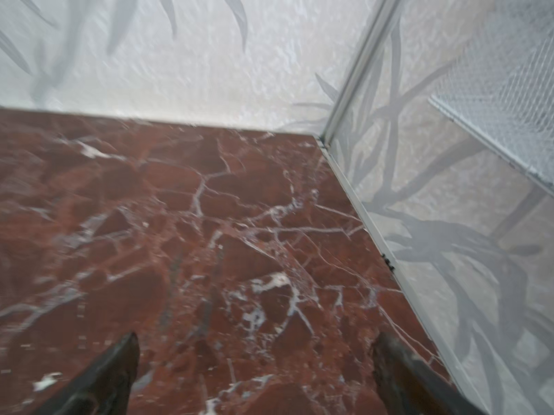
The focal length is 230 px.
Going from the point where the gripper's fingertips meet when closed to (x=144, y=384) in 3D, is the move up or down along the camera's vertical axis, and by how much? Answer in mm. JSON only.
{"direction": "down", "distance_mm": 96}

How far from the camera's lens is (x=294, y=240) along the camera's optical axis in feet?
1.142

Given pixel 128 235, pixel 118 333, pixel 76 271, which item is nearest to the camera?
pixel 118 333

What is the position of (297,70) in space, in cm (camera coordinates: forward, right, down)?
(49.5, 4.1, -26.7)

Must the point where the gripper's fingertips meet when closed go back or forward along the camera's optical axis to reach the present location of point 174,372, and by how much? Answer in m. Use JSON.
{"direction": "forward", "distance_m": 0.113}

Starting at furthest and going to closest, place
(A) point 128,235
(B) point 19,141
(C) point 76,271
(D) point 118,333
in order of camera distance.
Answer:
(B) point 19,141 → (A) point 128,235 → (C) point 76,271 → (D) point 118,333

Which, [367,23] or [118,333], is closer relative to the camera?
[118,333]

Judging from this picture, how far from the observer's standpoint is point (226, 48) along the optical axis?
0.430 m

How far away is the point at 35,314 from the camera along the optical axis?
198 mm

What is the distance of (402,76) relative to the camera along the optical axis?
0.441m

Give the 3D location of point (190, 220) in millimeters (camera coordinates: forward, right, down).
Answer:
(317, -122, 18)

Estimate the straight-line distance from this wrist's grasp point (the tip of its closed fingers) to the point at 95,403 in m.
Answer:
0.052

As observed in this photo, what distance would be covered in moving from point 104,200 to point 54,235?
6.8 centimetres

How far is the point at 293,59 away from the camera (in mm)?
479

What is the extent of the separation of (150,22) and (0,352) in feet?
1.481

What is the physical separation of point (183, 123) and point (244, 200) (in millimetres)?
220

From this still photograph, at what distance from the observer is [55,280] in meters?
0.221

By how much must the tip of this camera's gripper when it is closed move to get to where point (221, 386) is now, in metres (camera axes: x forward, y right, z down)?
(0.118, -0.041, 0.105)

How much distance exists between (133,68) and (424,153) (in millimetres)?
522

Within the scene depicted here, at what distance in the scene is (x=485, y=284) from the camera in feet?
1.084

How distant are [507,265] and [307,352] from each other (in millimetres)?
263

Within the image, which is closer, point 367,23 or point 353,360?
point 353,360

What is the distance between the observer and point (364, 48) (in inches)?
19.19

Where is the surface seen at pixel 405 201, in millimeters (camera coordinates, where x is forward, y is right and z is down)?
(435, 222, -10)

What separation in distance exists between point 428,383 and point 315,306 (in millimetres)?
232

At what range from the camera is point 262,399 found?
0.709 feet

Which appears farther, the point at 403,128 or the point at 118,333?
the point at 403,128
